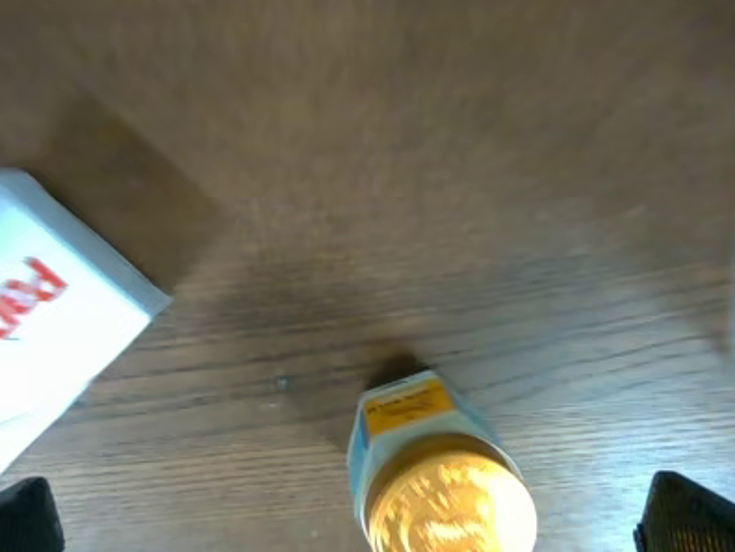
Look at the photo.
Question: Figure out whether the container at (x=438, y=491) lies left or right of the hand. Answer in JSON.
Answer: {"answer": "right"}

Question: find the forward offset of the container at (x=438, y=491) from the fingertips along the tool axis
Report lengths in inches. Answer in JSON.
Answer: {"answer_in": 1.3}

